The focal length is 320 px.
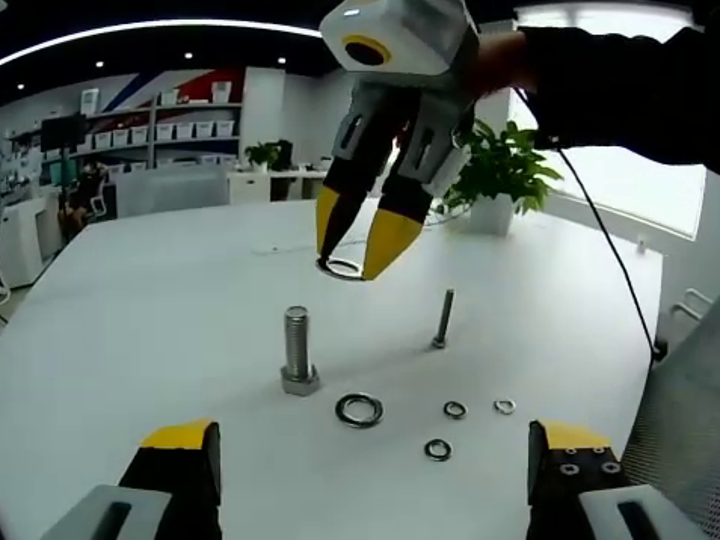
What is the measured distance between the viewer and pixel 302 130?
594.5cm

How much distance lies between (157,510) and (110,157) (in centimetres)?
579.0

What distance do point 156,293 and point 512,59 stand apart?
47.7cm

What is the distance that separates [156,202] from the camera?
989 millimetres

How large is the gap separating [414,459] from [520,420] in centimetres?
9.9

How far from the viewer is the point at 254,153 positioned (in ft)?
11.577

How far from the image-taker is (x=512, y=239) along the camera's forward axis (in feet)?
2.941

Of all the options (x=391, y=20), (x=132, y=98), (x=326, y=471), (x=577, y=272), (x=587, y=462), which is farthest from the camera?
(x=132, y=98)

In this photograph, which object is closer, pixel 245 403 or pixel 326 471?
pixel 326 471

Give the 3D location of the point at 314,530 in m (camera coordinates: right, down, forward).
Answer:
(-0.025, 0.138, 0.127)

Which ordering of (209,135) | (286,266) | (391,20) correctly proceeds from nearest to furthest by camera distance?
(391,20), (286,266), (209,135)

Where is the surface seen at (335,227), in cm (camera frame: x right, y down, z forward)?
(-1.7, -3.0, 21.9)

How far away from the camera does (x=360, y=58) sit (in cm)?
15.2

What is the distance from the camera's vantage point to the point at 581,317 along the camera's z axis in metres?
0.403

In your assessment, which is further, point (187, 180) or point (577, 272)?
point (187, 180)

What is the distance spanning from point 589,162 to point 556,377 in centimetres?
262.3

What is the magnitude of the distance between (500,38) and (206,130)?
233.41 inches

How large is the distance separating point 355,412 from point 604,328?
0.403 m

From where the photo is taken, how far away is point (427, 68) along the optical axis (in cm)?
14.5

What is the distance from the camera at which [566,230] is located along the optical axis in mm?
1254

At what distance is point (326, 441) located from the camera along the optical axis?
0.192 meters

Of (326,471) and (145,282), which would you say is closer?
(326,471)

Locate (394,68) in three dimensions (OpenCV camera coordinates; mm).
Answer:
(19, -115, 155)
